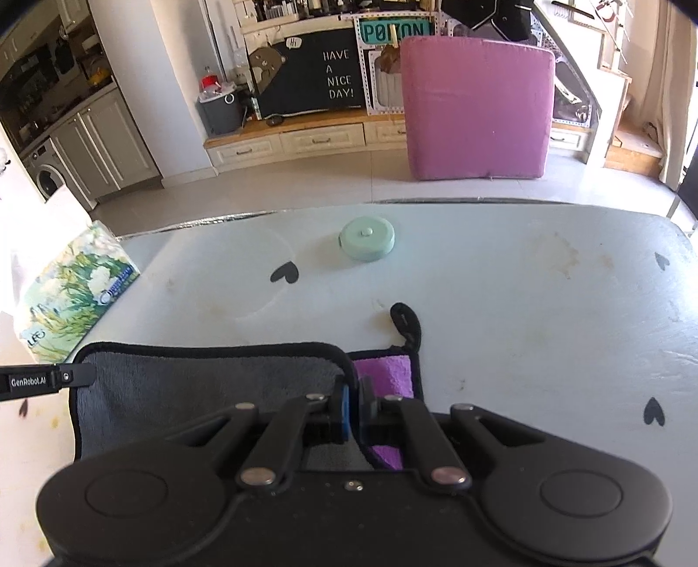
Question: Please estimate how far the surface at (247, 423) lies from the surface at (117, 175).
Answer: About 2655 mm.

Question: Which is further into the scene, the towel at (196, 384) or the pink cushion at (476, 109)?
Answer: The pink cushion.

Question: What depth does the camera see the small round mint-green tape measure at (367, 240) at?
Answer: About 287 mm.

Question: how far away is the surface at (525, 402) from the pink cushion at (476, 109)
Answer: About 1463 mm.

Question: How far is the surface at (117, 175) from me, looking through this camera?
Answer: About 1809 mm.

